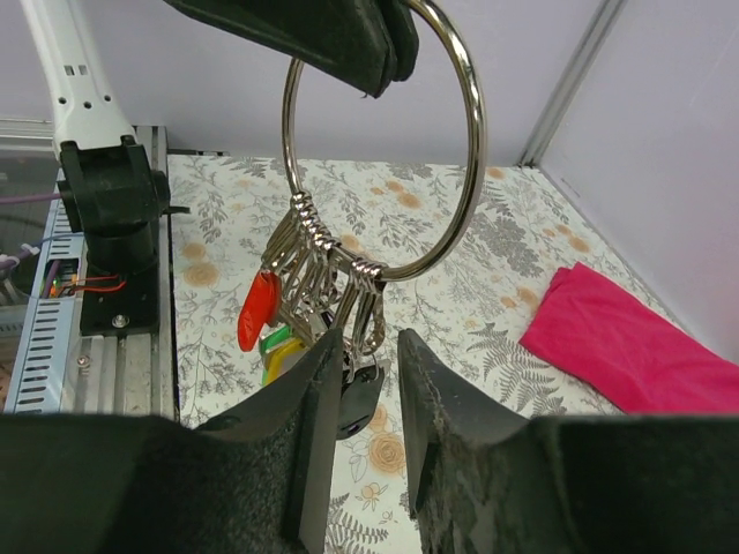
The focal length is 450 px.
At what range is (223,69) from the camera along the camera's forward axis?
0.679 m

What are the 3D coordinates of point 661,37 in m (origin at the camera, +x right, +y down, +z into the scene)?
(0.458, -0.390, 0.711)

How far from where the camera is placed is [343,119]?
2.621 ft

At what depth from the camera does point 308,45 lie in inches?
5.04

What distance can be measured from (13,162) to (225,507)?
2.509 ft

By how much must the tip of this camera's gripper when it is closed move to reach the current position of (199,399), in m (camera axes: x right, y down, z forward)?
(-0.163, 0.092, 0.273)

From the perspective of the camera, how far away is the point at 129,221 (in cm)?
42.2

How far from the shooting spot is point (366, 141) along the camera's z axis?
0.844 meters

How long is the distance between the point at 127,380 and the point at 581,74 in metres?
0.898

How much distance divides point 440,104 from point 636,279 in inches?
18.10

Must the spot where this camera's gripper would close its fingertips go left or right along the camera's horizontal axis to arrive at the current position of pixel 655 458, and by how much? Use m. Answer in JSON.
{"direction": "right", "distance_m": 0.021}

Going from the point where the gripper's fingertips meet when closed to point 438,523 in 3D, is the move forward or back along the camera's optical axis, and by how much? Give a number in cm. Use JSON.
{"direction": "back", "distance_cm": 8.1}

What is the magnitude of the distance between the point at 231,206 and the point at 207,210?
0.034 m

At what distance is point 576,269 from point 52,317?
67.1 cm

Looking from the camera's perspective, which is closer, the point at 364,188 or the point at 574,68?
the point at 364,188

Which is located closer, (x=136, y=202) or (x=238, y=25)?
(x=238, y=25)

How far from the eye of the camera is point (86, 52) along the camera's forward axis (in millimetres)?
383

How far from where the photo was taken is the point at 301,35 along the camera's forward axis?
128 millimetres

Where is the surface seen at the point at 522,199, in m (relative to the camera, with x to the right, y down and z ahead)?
(0.275, -0.154, 0.832)

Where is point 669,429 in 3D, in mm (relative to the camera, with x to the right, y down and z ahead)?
(22, 11, 34)

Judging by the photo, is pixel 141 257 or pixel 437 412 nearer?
pixel 437 412

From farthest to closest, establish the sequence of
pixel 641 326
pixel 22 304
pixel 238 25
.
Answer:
pixel 641 326, pixel 22 304, pixel 238 25

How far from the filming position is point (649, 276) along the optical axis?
2.489 feet

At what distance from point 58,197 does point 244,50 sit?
334 millimetres

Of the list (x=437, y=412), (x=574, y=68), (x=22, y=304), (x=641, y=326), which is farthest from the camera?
(x=574, y=68)

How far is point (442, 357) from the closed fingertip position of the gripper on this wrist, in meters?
0.395

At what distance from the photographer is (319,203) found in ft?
2.214
